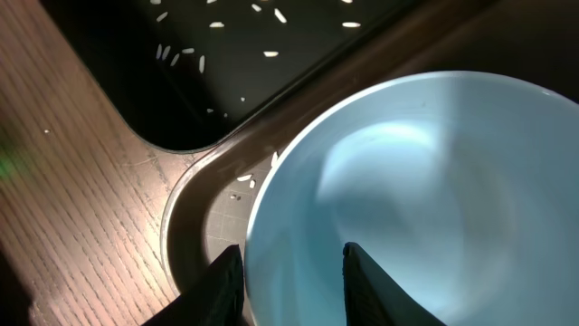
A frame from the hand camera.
What 3D move, in the hand's own frame, puts the fingertips on the white bowl at (434, 182)? A rough figure will do.
Answer:
Move the gripper 62 millimeters right, 12 millimeters up and 37 millimeters forward.
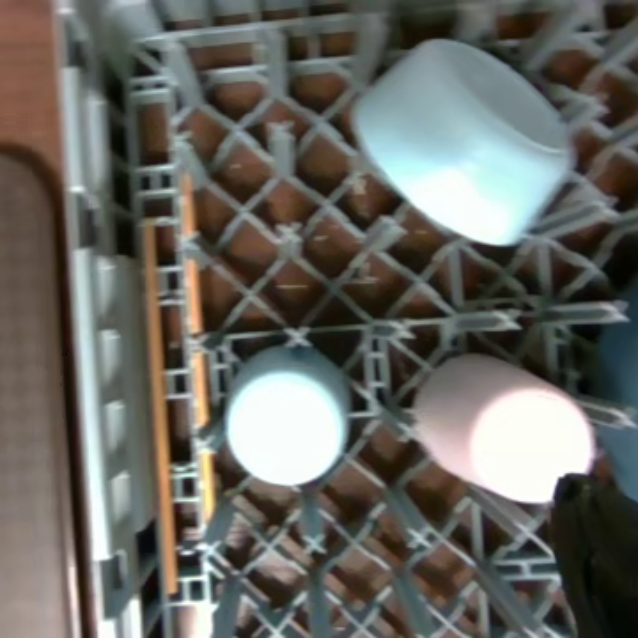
What 3D move, in the hand's own frame, puts the fingertips on the bowl at (461, 137)? A rough figure will do.
Answer:
Move the gripper 94 millimeters right, 37 millimeters up and 201 millimeters forward.
